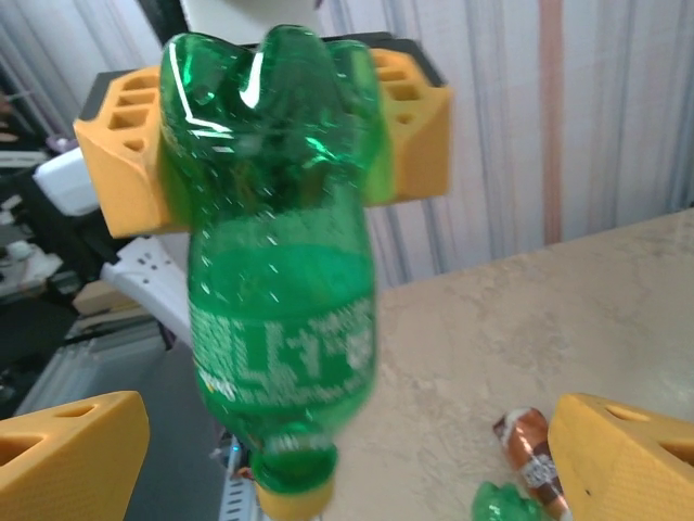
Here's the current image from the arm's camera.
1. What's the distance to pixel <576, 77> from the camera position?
67.3 cm
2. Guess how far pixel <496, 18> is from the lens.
62.1 cm
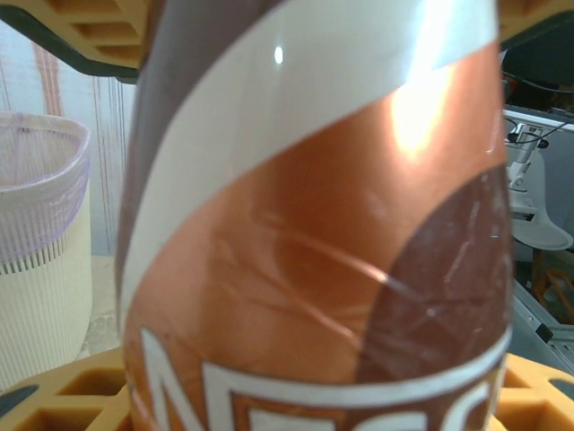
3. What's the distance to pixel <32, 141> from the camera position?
50.9 cm
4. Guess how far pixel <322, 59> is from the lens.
4.6 cm
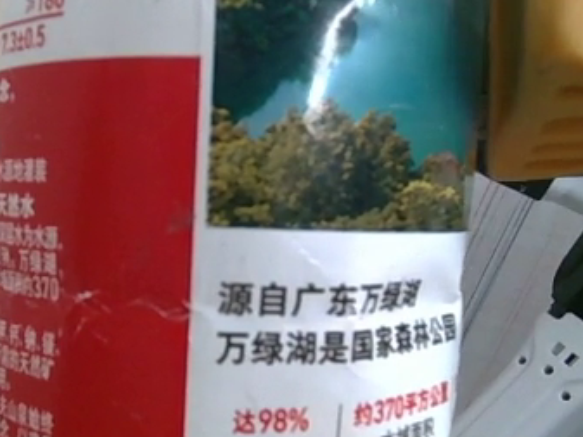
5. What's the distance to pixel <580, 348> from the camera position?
42.7 cm
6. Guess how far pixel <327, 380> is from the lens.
6.0 cm
